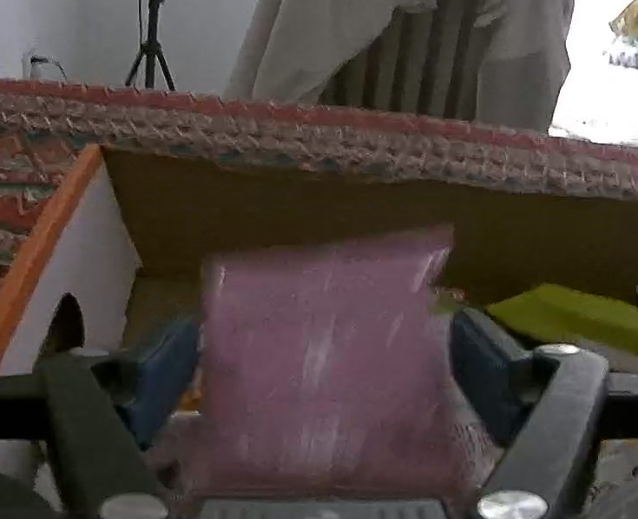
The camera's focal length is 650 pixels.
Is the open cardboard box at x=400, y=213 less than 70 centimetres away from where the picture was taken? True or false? true
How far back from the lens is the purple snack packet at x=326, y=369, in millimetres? 138 millimetres
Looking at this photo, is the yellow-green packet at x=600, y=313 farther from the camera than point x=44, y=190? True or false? false
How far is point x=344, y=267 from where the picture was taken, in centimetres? 15 centimetres
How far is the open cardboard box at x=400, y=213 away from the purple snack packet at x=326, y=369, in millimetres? 186 millimetres
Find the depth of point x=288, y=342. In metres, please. 0.14 metres
